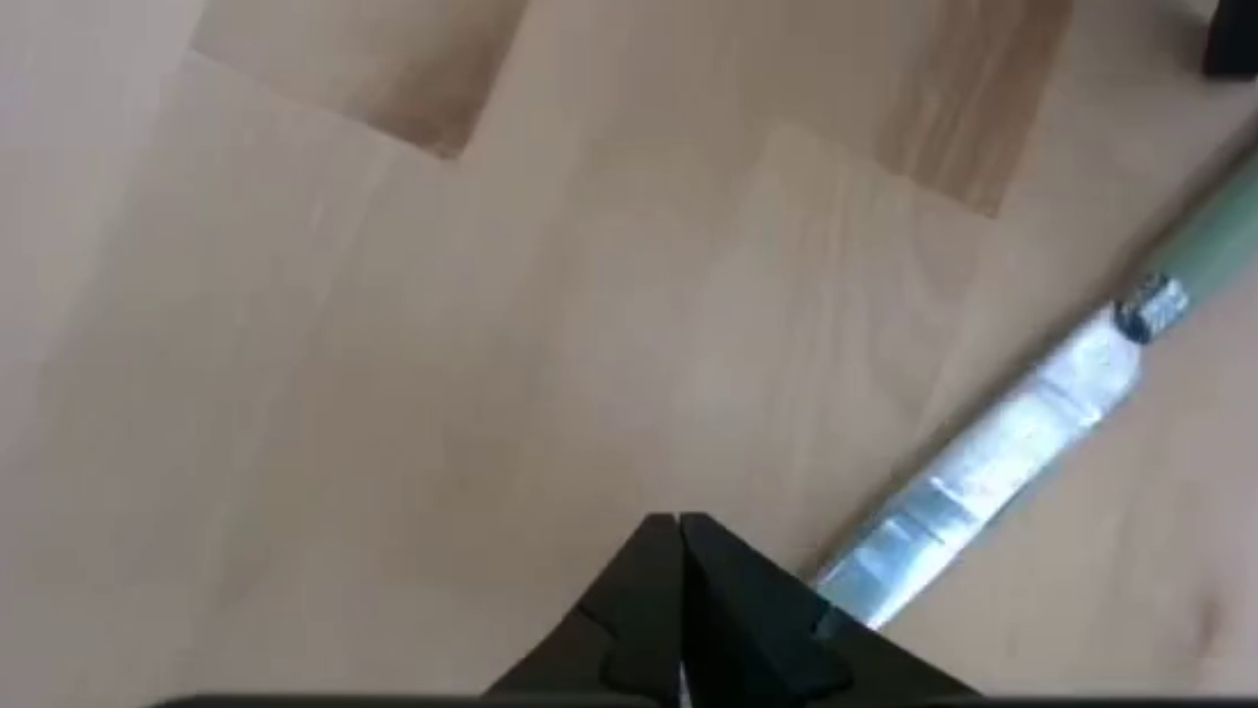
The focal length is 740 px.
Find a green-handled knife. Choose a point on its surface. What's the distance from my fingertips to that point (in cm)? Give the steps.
Where the fingertips would meet: pixel (673, 539), depth ≈ 10.9 cm
Green-handled knife: pixel (946, 505), depth ≈ 12.7 cm
Ahead = object depth - fingertip depth = 12.7 - 10.9 = 1.8 cm
Right of the fingertips ≈ 4.9 cm
Down from the fingertips ≈ -0.3 cm
Total distance = sqrt(ahead^2 + right^2 + down^2) = sqrt(1.8^2 + 4.9^2 + (-0.3)^2) = 5.2 cm
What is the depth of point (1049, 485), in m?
0.134
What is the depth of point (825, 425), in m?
0.129
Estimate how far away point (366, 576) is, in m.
0.117
